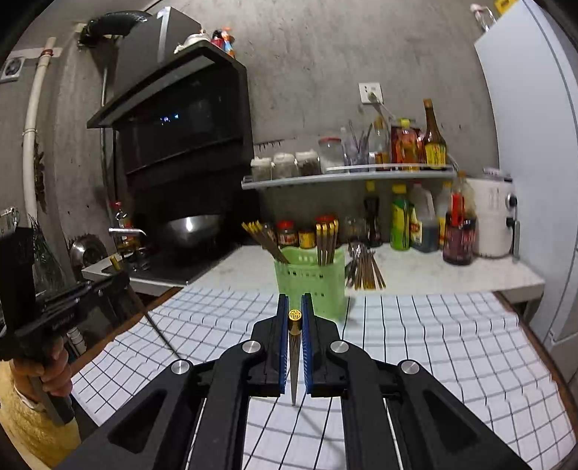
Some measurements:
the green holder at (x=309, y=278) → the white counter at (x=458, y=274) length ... 47.6cm
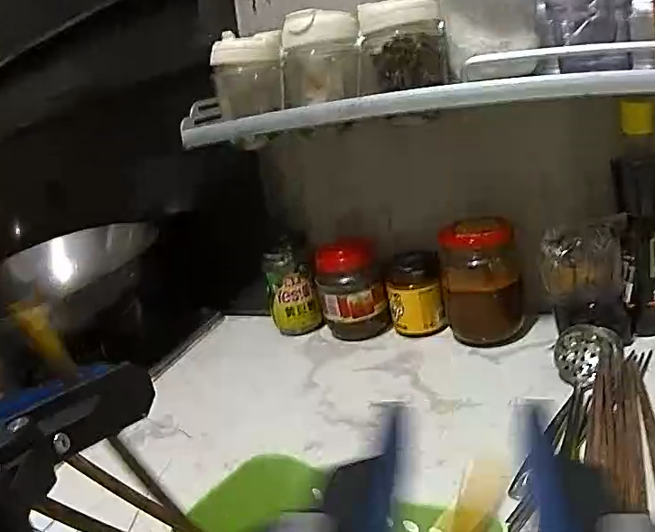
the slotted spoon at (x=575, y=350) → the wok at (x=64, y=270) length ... 76.3cm
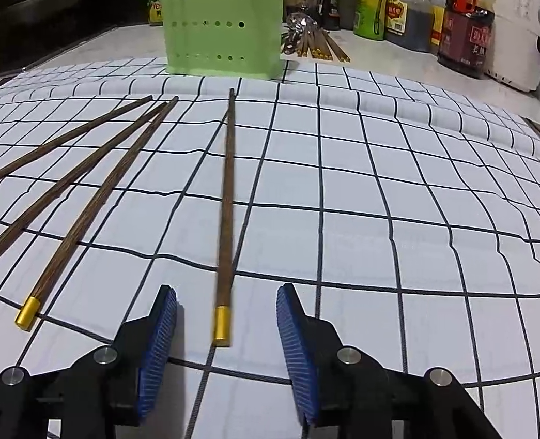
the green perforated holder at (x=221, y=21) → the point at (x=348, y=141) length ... 19.5cm
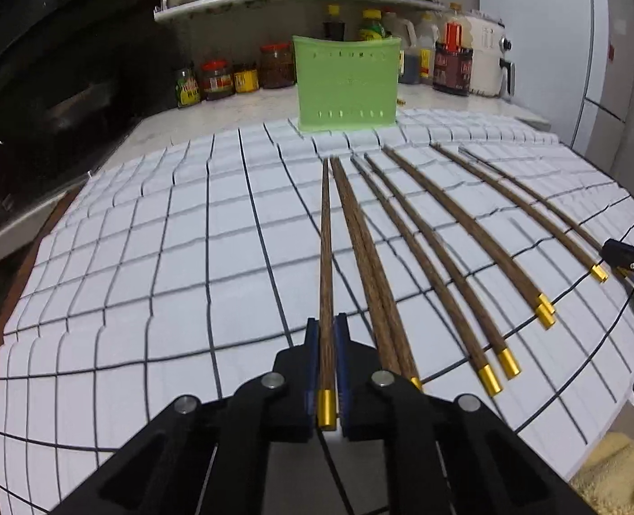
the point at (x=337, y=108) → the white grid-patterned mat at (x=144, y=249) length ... 28.6cm
